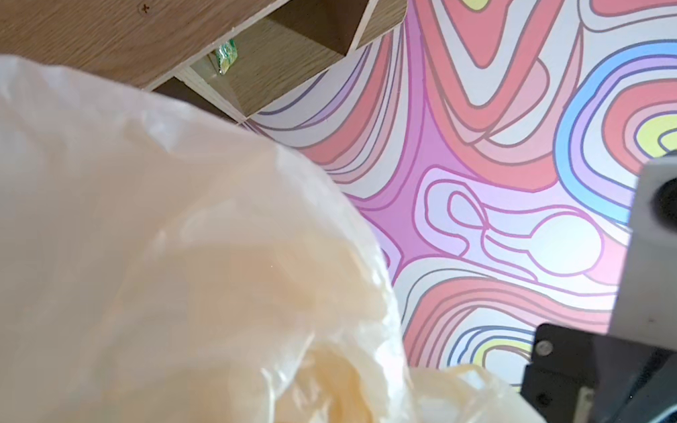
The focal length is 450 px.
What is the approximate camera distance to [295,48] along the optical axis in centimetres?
57.5

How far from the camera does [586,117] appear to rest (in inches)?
26.62

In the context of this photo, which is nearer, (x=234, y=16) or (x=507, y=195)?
(x=234, y=16)

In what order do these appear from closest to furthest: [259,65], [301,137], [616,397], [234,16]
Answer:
[616,397]
[234,16]
[259,65]
[301,137]

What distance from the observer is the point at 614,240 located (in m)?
0.689

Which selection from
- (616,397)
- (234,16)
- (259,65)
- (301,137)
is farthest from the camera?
(301,137)

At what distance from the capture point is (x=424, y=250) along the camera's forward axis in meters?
0.672

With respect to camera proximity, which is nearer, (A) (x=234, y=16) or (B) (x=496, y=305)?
(A) (x=234, y=16)

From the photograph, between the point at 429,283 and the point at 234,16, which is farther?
the point at 429,283

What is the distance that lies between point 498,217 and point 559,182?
88 mm

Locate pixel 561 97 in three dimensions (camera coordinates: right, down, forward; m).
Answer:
(0.284, -0.137, 0.672)

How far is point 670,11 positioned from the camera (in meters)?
0.676

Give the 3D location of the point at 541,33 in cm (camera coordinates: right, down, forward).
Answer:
(25.4, -21.3, 66.6)

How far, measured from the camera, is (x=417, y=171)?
66.4cm

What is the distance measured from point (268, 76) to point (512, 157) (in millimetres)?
345

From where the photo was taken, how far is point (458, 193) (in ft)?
2.199

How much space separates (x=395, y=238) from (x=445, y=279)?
0.091 metres

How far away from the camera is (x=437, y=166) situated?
666 mm

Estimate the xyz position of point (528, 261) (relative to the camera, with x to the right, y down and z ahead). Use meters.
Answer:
(0.255, 0.069, 0.683)

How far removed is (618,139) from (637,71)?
0.082 m

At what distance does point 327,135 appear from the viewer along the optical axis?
0.654m

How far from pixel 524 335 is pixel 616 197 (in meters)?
0.210
